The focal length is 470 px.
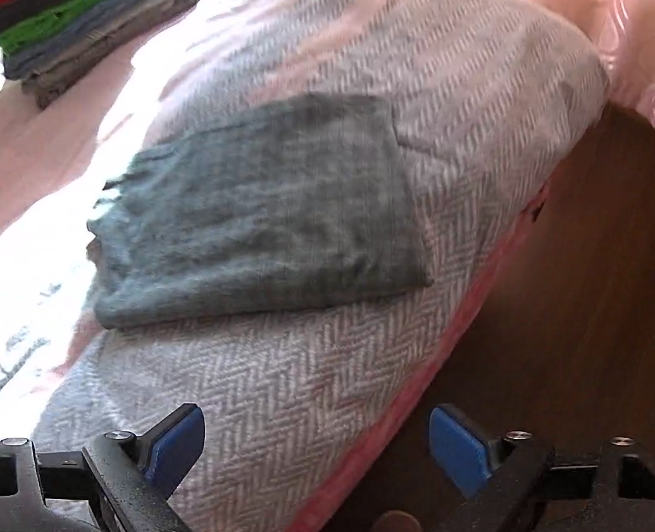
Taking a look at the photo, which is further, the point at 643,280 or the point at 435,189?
the point at 643,280

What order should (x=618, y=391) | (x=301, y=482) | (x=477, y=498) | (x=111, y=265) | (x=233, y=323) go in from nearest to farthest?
(x=477, y=498), (x=301, y=482), (x=233, y=323), (x=111, y=265), (x=618, y=391)

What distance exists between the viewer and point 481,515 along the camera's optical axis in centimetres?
6.3

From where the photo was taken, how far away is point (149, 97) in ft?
1.576

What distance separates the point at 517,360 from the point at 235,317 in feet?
2.304

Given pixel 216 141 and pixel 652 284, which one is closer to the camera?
pixel 216 141

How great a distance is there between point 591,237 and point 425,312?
81.9cm

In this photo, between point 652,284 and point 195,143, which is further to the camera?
point 652,284

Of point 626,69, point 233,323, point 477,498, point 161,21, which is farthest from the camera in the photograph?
point 626,69

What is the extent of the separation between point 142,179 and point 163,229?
8.4cm

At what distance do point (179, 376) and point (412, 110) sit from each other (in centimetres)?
27.4

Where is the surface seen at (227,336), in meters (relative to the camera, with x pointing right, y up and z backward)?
(-0.068, -0.048, -0.317)

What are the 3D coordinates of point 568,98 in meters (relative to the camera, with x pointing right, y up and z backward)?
(0.227, 0.161, -0.387)

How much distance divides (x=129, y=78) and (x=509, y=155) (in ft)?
1.464

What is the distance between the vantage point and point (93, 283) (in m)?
0.394

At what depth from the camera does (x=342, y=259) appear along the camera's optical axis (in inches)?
12.12

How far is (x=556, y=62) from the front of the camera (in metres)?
0.398

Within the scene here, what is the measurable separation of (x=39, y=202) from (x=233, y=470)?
0.388 m

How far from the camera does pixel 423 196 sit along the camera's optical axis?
0.333m

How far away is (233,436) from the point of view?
0.268 metres

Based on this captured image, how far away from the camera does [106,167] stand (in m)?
0.459

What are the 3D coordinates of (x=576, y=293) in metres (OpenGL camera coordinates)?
(0.523, -0.050, -0.896)

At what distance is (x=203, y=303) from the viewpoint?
0.323 metres
